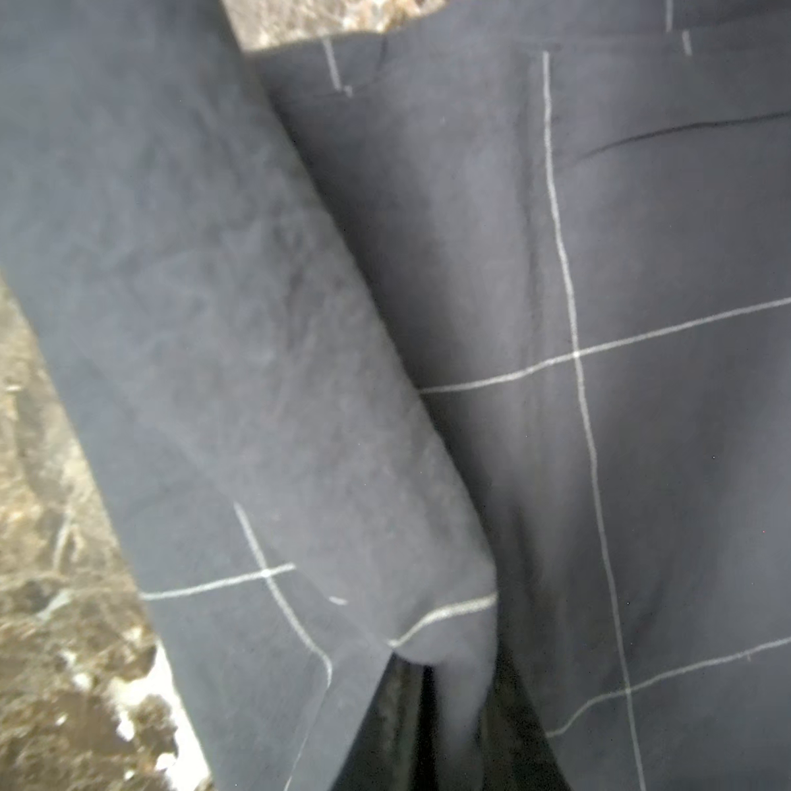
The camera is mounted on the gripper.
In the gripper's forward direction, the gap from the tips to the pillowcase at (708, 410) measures 43mm.
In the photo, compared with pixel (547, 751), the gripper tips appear higher.
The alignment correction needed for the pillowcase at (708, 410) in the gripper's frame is 69mm to the right and 34mm up.
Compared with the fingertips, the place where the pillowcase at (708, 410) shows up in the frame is higher.
